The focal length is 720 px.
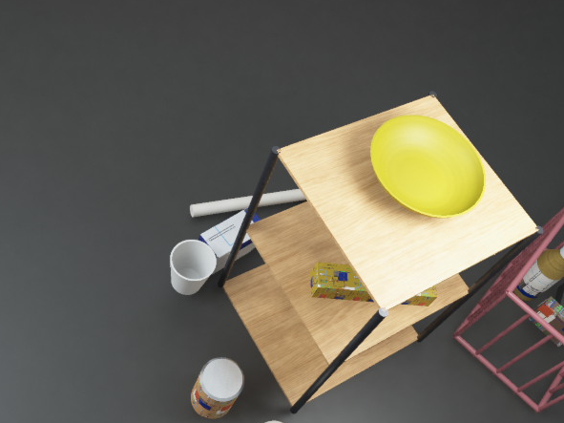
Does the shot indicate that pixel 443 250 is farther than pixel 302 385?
No

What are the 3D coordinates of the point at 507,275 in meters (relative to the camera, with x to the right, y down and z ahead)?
(0.459, 0.130, 1.454)

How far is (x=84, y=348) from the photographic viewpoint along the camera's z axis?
1250 mm

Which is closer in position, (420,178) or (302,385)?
(420,178)

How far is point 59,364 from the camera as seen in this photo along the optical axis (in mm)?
1225

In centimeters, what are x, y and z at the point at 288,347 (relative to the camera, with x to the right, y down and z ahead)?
(1.2, 25.3, 133.9)

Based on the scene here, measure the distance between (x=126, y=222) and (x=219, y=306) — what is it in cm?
24.7

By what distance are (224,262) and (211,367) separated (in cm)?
25.3

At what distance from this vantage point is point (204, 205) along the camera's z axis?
1430 mm

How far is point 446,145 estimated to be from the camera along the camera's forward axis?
3.524ft

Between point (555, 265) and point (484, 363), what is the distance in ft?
0.80

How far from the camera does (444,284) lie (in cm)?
123.3

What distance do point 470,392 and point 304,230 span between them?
0.49 m

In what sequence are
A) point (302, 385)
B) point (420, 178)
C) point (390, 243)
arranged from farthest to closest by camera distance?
1. point (302, 385)
2. point (420, 178)
3. point (390, 243)

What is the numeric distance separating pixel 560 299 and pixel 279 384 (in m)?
0.65

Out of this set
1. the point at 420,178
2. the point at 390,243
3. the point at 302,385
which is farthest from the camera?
the point at 302,385

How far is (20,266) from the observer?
1297mm

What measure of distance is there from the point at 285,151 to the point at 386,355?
0.55 m

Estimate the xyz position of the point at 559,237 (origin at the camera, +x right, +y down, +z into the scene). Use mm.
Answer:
(645, 60, 1657)

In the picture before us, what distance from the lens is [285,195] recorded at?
4.898ft

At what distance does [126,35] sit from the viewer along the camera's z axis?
164.4cm

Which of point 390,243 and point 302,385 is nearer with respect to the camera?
point 390,243

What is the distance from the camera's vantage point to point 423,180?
1046 mm
